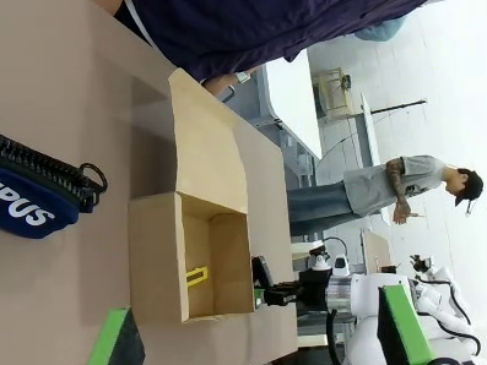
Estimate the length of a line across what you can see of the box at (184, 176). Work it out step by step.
Actual size ≈ 41.9 cm
Edge pixels: (177, 71), (194, 320)
Size in the image = √((194 - 177)² + (320 - 71)²) = 250 px
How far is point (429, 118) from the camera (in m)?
4.130
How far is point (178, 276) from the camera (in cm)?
57.9
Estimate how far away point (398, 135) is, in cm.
423.8
